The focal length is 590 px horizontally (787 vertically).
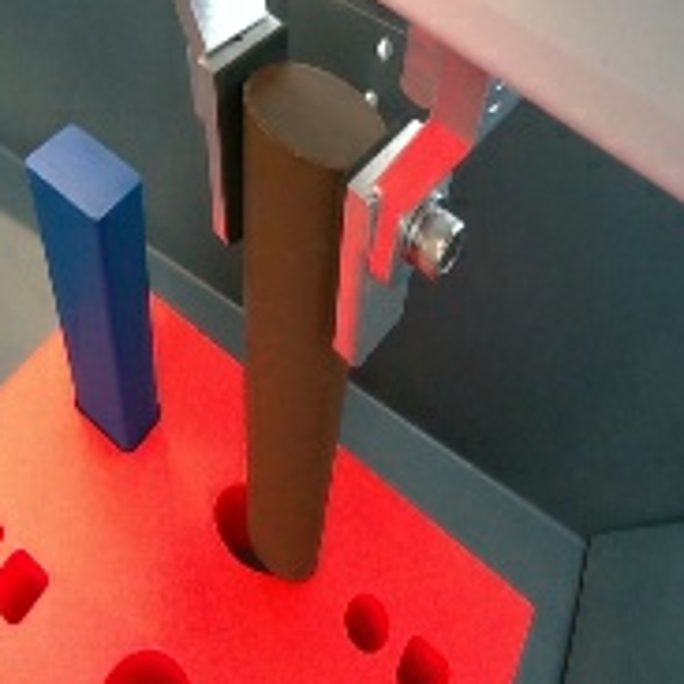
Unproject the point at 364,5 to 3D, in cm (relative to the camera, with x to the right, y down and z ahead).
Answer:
(1.0, -11.7, 27.7)

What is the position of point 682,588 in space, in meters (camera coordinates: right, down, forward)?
(0.154, 0.085, 0.279)

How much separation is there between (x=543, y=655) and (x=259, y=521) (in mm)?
166

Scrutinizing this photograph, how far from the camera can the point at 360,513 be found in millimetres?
253

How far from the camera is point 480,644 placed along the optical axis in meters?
0.236

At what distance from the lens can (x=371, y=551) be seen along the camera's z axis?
245 mm

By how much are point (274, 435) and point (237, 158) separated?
66 mm

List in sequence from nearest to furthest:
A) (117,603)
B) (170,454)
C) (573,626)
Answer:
(117,603) → (170,454) → (573,626)

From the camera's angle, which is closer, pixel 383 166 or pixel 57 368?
pixel 383 166

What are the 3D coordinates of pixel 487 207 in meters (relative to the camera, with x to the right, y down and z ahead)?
(0.068, -0.047, 0.287)

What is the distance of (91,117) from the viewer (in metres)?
0.351

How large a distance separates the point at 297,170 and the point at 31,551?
0.168 meters

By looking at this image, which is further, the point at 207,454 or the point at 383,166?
the point at 207,454

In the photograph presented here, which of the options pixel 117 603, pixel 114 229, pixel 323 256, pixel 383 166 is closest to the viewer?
pixel 383 166

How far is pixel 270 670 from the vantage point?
0.213 meters

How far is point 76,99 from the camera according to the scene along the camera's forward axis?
350 millimetres

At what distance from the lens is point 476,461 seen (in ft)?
1.103

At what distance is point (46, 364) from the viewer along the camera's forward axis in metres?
0.255

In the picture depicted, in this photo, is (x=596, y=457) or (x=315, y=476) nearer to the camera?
(x=315, y=476)

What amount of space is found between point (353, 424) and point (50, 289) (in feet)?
0.628

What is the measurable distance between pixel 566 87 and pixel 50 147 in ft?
0.532

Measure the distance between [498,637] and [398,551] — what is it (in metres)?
0.047

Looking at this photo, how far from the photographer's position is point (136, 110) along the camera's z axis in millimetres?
337
